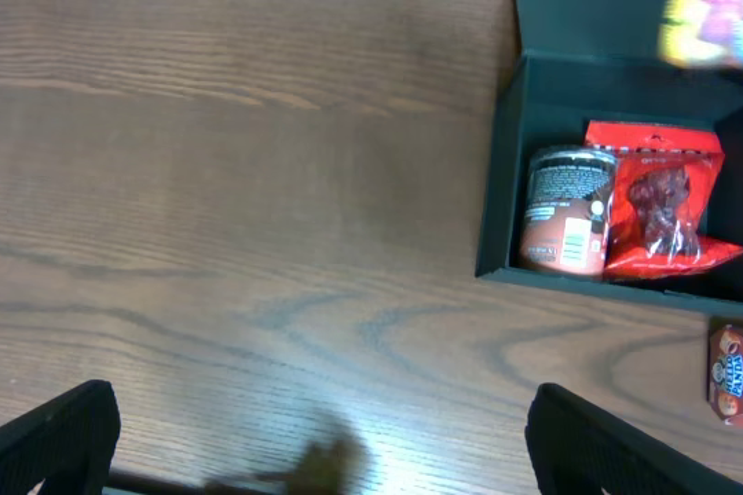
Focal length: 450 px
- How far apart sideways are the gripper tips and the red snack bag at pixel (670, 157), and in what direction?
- 301 millimetres to the right
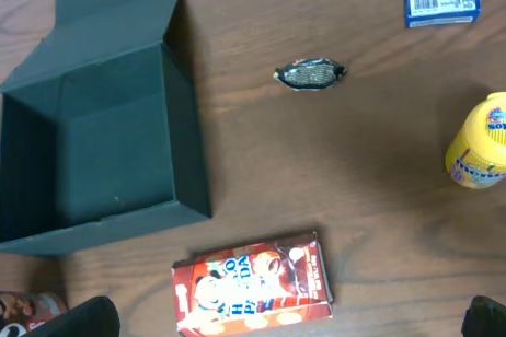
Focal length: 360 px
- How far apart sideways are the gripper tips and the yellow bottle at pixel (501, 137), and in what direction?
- 161 millimetres to the right
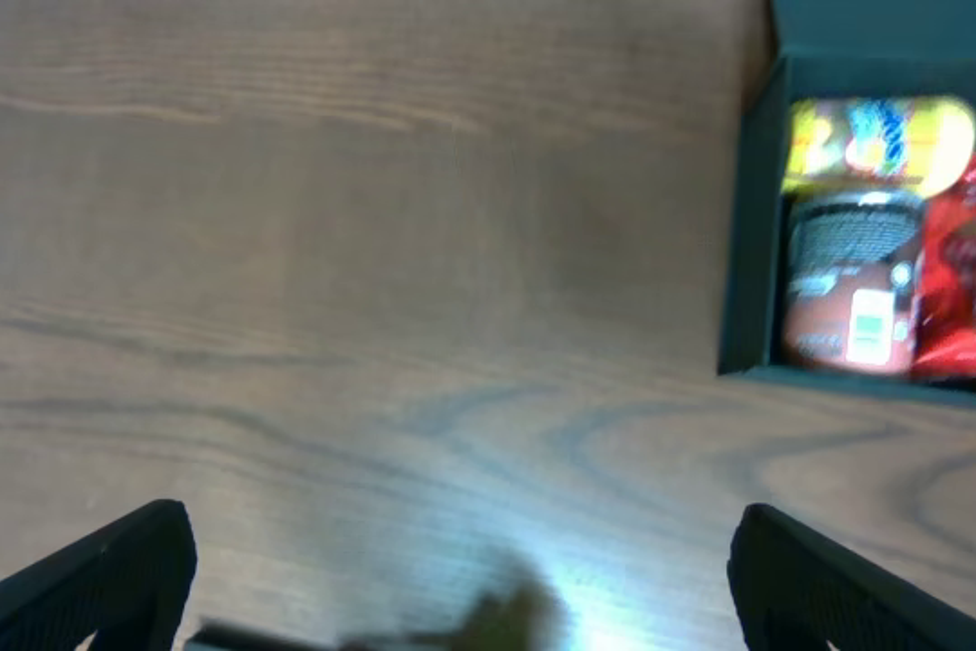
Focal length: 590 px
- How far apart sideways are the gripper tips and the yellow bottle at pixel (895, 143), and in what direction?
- 247 millimetres to the right
